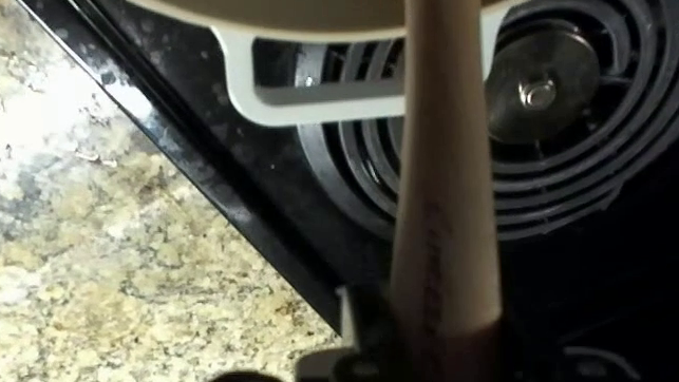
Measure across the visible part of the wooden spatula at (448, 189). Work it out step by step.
Actual span ≈ 1.8 cm
Edge pixels: (400, 189), (492, 189)
Apparent span = 492 − 400 = 92 px
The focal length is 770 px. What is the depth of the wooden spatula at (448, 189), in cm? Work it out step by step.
Distance from the camera = focal length × actual span ÷ apparent span = 770 × 1.8 ÷ 92 = 15.1 cm
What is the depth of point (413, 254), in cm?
15.2
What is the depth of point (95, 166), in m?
0.441
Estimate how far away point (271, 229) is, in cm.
40.8
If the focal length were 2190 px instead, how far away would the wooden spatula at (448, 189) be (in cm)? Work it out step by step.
Distance from the camera = focal length × actual span ÷ apparent span = 2190 × 1.8 ÷ 92 = 42.8 cm
